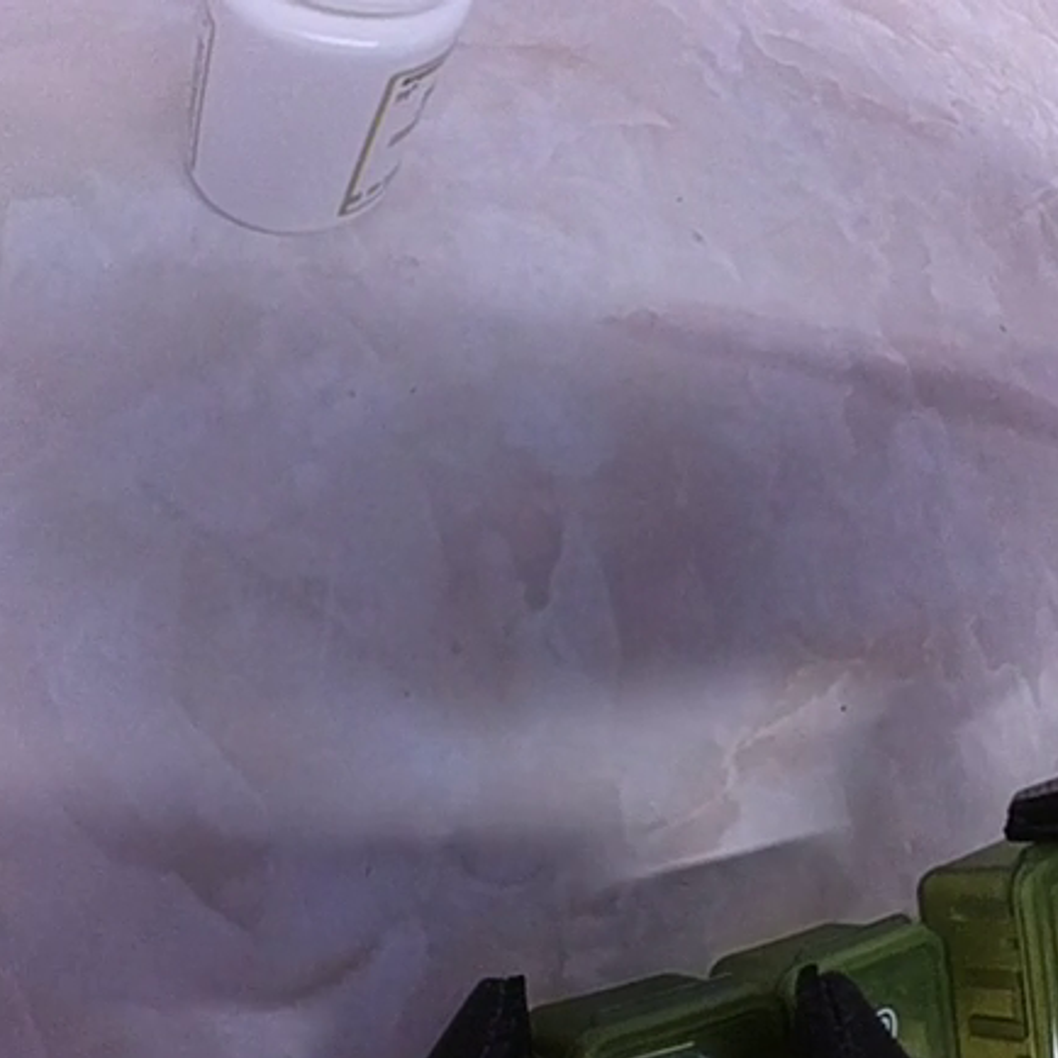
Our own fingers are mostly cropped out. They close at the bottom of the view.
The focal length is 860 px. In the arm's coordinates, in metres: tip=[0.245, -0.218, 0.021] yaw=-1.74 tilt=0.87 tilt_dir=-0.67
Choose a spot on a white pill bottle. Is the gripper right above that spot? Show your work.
White pill bottle: at (310, 86)
Going straight down, the gripper lands at: (661, 1012)
Error right in the image ≈ -0.053 m
Error up in the image ≈ 0.103 m
Image right, in the arm's axes = (cos(yaw), sin(yaw)) = (cos(-1.74), sin(-1.74)) = (-0.168, -0.986)
Image up, in the arm's axes = (-sin(yaw), cos(yaw)) = (0.986, -0.168)
Move = error right × image right + error up × image up = -0.053 × (-0.168, -0.986) + 0.103 × (0.986, -0.168) = (0.110, 0.035) m
New position = tip + move = (0.245, -0.218) + (0.110, 0.035) = (0.355, -0.183) m
Distance to move = √(0.110² + 0.035²) = 0.115 m
Lined up (within 0.02 m)? 0.115 ≥ 0.02, so no
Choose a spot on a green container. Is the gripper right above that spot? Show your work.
Green container: at (1034, 925)
Going straight down, the gripper lands at: (661, 1012)
Error right in the image ≈ 0.045 m
Error up in the image ≈ 0.007 m
Image right, in the arm's axes = (cos(yaw), sin(yaw)) = (cos(-1.74), sin(-1.74)) = (-0.168, -0.986)
Image up, in the arm's axes = (-sin(yaw), cos(yaw)) = (0.986, -0.168)
Move = error right × image right + error up × image up = 0.045 × (-0.168, -0.986) + 0.007 × (0.986, -0.168) = (-0.001, -0.046) m
New position = tip + move = (0.245, -0.218) + (-0.001, -0.046) = (0.244, -0.264) m
Distance to move = √((-0.001)² + (-0.046)²) = 0.046 m
Lined up (within 0.02 m)? 0.046 ≥ 0.02, so no
